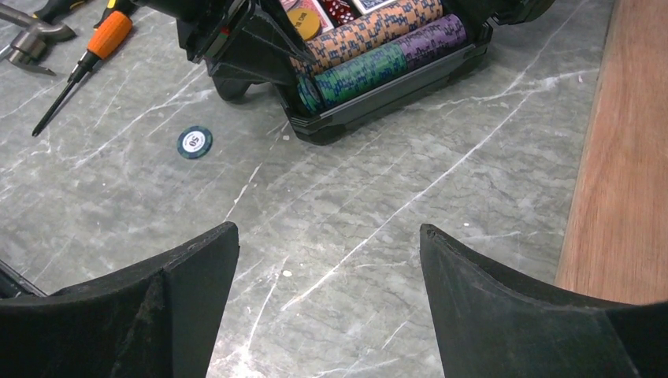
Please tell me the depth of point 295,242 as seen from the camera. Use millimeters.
I'd say 327 millimeters.
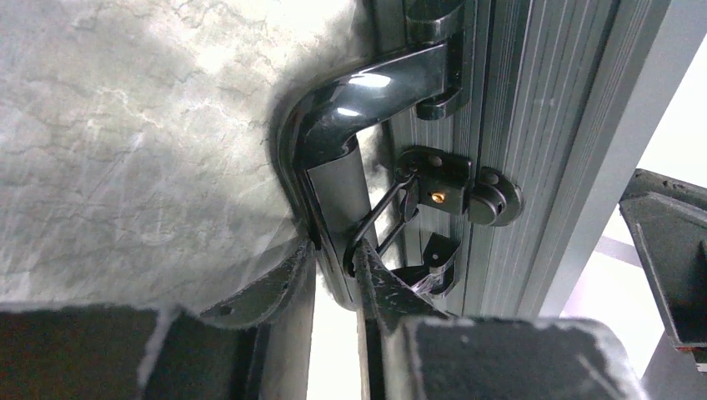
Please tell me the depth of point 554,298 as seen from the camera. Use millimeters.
I'd say 180 millimeters.
